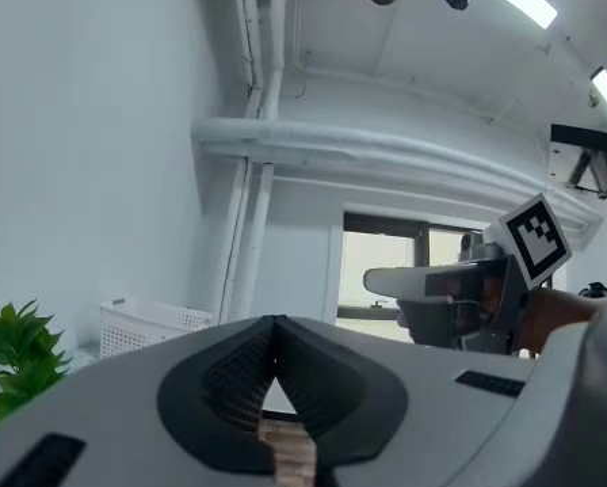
Query: What's the range from the camera to the point at [226, 210]? A rough figure will do.
Result: Close to 5 feet.
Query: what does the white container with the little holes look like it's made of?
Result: White plastic
Query: Could you tell me how far apart the basket near [153, 328] and the point at [274, 65] really are? A rough figure will do.
Result: Best guess: 6 feet.
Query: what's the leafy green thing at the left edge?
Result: It's a plant with green leaves, only partly in view.
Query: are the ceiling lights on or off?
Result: The ceiling lights are on.
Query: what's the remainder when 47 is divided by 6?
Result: 5
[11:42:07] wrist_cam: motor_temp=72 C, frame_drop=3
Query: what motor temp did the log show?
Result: 72 C
